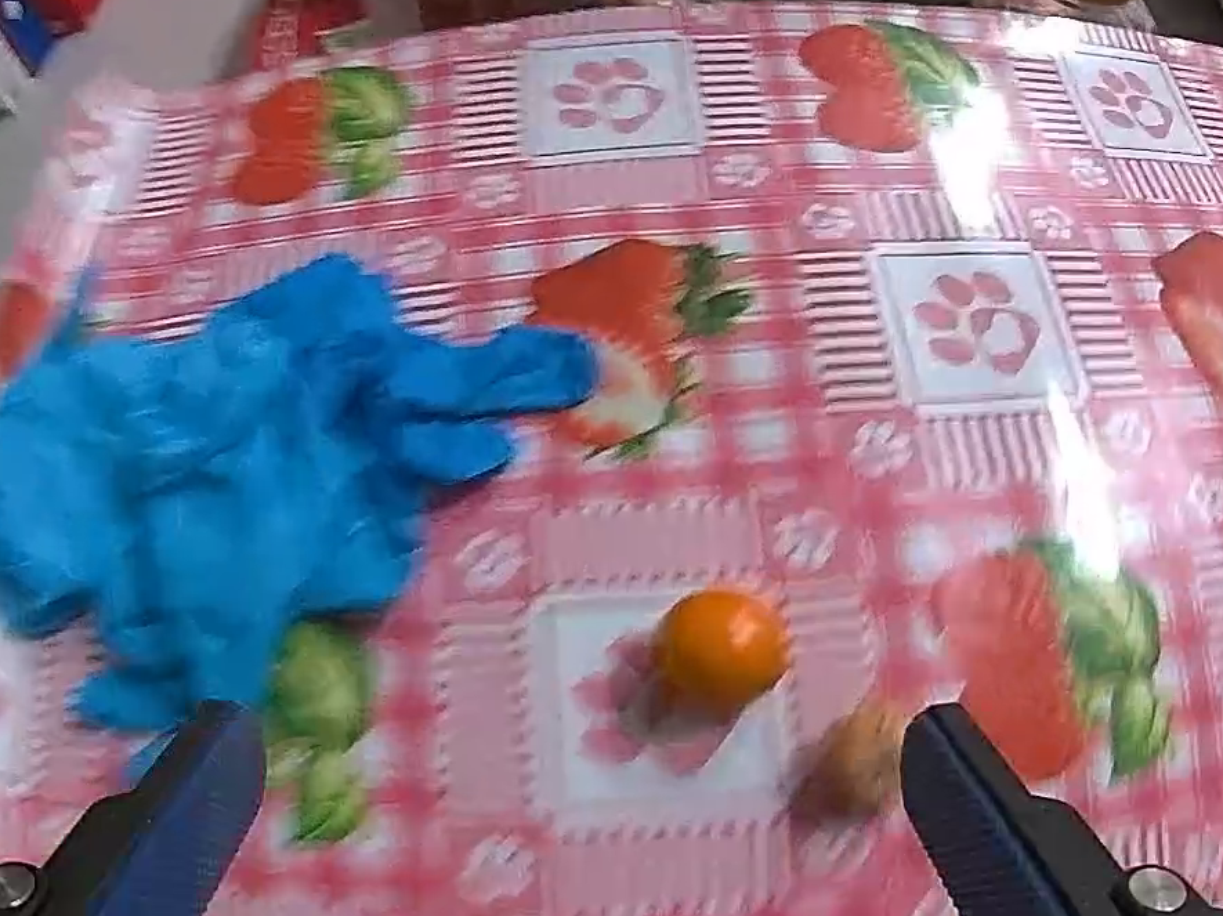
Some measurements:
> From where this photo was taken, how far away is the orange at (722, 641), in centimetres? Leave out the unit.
22
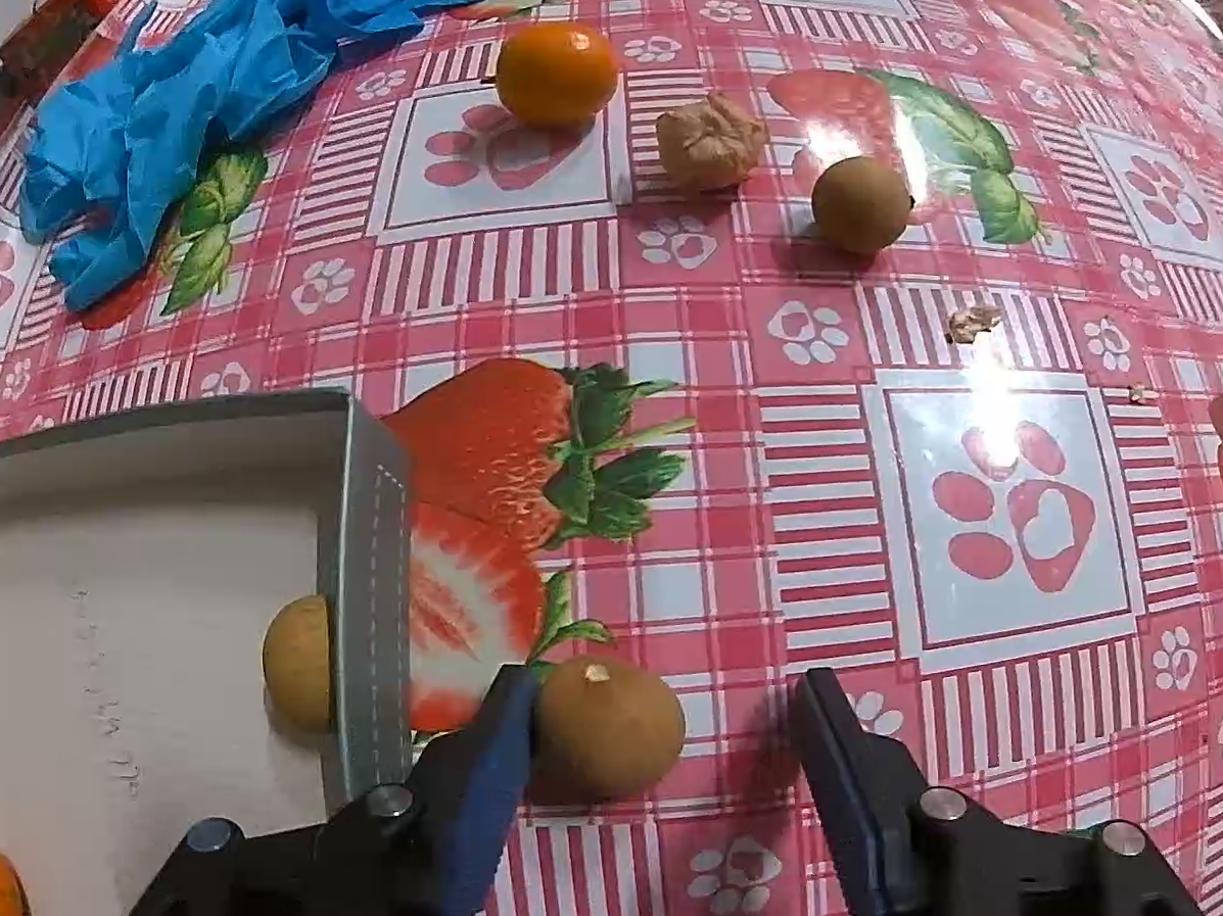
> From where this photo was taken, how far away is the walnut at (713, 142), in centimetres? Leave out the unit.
13
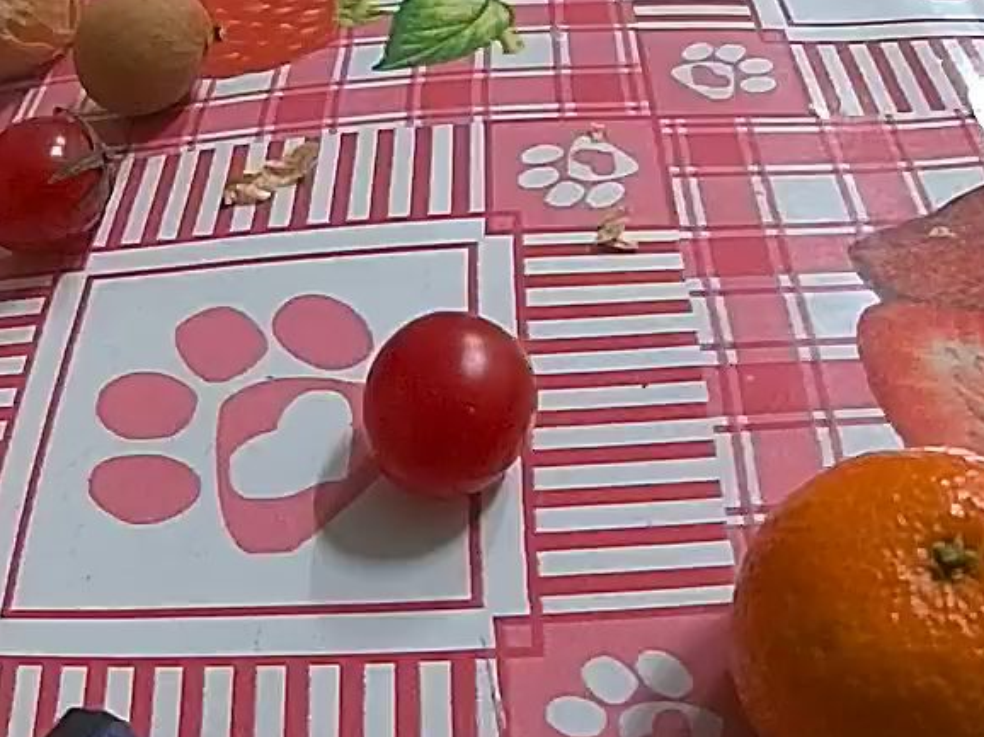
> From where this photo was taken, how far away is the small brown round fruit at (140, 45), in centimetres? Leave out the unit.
17
